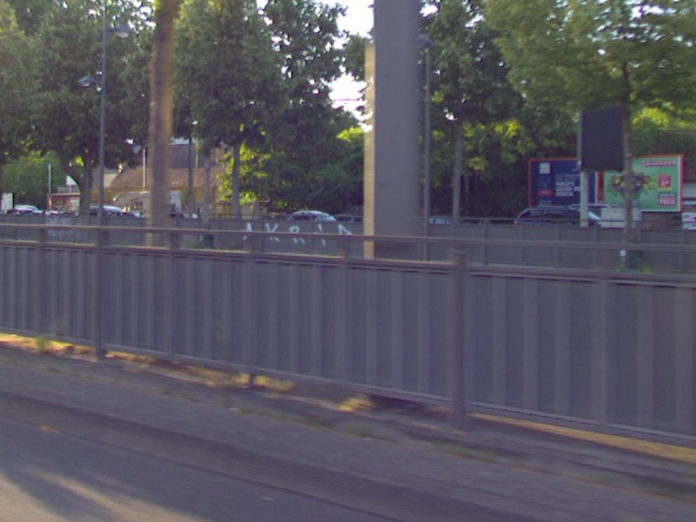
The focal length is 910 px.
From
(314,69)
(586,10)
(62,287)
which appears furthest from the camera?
(314,69)

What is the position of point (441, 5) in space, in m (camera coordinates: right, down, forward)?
(2.99, -7.98, 29.40)

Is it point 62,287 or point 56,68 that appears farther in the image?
point 56,68

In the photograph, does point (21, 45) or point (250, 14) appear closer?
point (250, 14)

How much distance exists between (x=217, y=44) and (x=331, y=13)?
52.2 ft

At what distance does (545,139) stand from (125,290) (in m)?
47.5

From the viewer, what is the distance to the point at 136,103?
37505 millimetres

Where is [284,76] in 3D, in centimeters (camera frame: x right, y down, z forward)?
(-157, -440, 2203)

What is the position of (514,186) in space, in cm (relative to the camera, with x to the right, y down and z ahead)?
(891, -401, 5137)

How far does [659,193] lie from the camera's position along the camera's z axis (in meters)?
46.8

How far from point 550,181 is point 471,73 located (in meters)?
22.1

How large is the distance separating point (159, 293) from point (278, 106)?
16.4 m

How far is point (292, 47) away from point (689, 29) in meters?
22.8

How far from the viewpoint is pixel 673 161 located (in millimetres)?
46290

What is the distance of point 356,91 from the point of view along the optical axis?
110ft

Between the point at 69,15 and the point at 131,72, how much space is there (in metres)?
6.75

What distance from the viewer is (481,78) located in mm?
31556

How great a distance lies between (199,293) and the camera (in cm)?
585

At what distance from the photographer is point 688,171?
48.1 metres

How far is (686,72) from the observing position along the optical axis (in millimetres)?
14998

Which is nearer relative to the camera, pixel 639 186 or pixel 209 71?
pixel 209 71

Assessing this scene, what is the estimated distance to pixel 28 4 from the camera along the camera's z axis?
4934 cm

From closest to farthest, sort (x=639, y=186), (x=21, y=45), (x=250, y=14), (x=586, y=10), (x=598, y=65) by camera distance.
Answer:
1. (x=586, y=10)
2. (x=598, y=65)
3. (x=250, y=14)
4. (x=21, y=45)
5. (x=639, y=186)
